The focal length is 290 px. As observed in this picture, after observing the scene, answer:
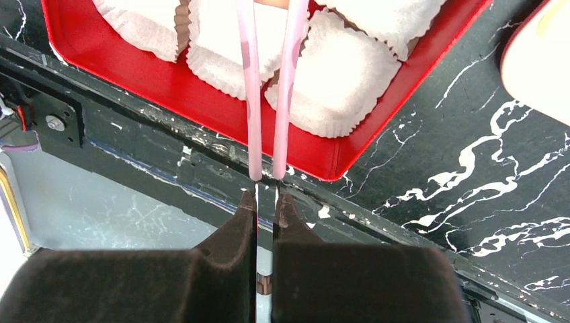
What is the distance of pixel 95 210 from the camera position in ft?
1.450

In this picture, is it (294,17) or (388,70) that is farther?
(388,70)

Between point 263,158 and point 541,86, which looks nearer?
point 541,86

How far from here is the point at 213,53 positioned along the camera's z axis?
21.4cm

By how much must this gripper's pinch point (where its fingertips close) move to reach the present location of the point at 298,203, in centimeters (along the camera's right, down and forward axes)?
(2.2, 2.7, 18.3)

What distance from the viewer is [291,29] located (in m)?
0.105

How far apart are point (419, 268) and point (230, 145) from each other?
281 millimetres

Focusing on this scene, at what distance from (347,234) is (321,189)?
81 mm

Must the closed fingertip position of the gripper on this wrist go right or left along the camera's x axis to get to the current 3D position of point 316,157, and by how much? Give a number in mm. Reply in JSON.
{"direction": "right", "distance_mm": 30}

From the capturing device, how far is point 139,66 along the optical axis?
202mm

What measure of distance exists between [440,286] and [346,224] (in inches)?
12.49

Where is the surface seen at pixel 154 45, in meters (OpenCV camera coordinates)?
(-0.097, -0.089, 0.216)

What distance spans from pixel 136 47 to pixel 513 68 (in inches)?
9.93

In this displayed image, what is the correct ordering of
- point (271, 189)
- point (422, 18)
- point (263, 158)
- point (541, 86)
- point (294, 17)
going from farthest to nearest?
point (271, 189), point (263, 158), point (541, 86), point (422, 18), point (294, 17)

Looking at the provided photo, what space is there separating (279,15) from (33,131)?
33.3cm

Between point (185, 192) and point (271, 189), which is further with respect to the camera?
point (185, 192)

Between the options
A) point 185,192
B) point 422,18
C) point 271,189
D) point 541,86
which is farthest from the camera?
point 185,192

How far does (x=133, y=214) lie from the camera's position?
0.423 metres

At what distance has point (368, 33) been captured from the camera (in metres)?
0.170

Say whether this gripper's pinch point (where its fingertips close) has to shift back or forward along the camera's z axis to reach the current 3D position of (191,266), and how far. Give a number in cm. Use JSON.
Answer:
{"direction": "back", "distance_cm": 11.2}

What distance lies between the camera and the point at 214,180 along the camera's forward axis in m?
0.333

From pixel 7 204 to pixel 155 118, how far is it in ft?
1.155

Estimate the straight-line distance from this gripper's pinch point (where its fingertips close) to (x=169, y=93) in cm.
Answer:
10.5

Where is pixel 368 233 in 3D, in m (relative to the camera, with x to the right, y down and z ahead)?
(0.097, 0.081, 0.341)

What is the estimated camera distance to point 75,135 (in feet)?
1.058

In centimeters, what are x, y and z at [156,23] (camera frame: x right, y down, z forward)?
(-9.4, -10.2, 20.9)

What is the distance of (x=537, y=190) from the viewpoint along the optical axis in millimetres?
246
